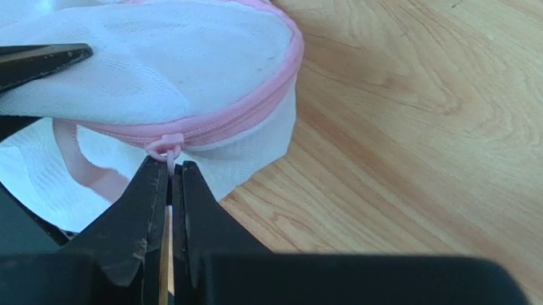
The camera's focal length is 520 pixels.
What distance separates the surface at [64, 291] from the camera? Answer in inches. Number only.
1.3

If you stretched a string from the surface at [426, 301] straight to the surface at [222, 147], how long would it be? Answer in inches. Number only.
5.1

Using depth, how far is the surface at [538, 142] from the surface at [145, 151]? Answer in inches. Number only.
6.8

